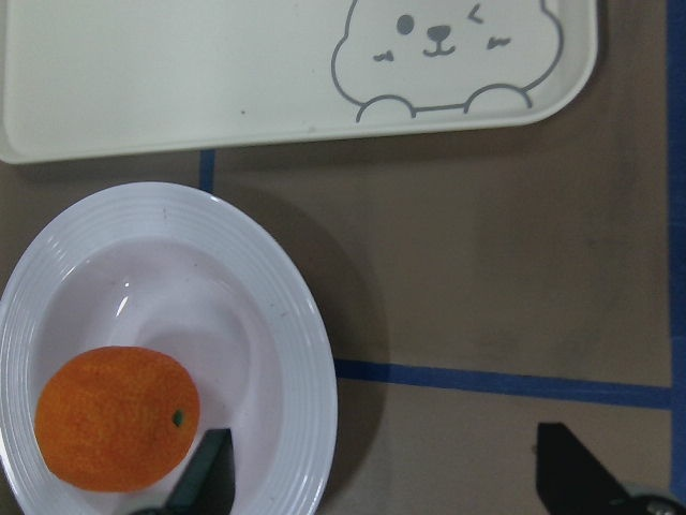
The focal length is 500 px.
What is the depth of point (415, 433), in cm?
24.9
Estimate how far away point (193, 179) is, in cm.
29.5
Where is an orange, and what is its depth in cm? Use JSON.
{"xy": [116, 417], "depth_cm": 22.7}
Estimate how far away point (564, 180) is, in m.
0.232
